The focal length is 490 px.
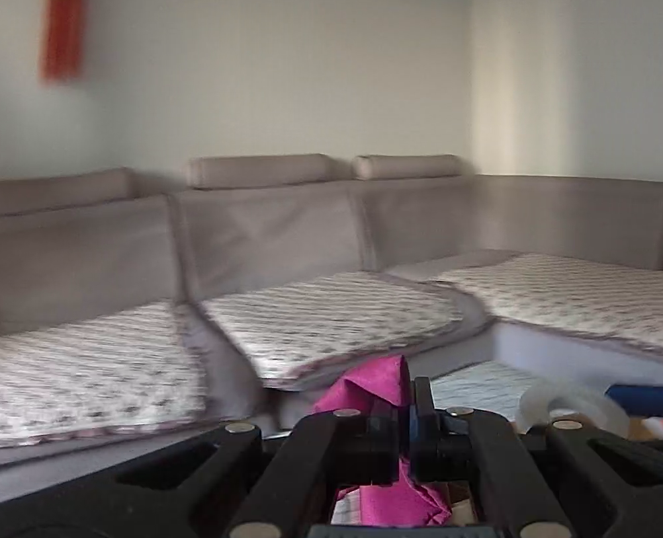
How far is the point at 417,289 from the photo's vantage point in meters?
1.453

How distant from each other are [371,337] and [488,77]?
1.702 metres

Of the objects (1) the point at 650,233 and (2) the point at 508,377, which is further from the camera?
(1) the point at 650,233

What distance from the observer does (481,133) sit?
234.4 centimetres

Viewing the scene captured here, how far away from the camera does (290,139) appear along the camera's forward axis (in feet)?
6.191

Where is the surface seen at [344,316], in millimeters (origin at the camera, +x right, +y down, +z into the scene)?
(32, 122, 1269)

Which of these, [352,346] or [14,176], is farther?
[14,176]

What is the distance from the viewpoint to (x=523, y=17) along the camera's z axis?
200.6 cm

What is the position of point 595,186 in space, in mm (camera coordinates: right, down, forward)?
(1027, -331, 1732)

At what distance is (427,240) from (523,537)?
2106 mm

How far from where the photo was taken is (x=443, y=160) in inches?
86.45

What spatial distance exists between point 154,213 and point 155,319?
42.2 cm

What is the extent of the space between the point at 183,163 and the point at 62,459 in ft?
3.792

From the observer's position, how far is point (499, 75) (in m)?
2.191

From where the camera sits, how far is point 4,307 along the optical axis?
51.55 inches

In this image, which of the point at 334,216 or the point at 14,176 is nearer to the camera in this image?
the point at 14,176

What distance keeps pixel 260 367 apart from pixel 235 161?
900mm

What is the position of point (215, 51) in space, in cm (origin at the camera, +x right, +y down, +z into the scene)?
(-45.0, -79.6, 167.9)

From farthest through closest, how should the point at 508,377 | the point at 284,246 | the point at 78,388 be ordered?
the point at 284,246 > the point at 78,388 > the point at 508,377

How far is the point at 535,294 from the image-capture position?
1.348 metres

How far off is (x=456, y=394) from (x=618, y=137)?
1.583m

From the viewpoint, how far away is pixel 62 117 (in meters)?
1.442

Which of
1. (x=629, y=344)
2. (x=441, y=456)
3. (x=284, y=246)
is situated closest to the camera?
(x=441, y=456)
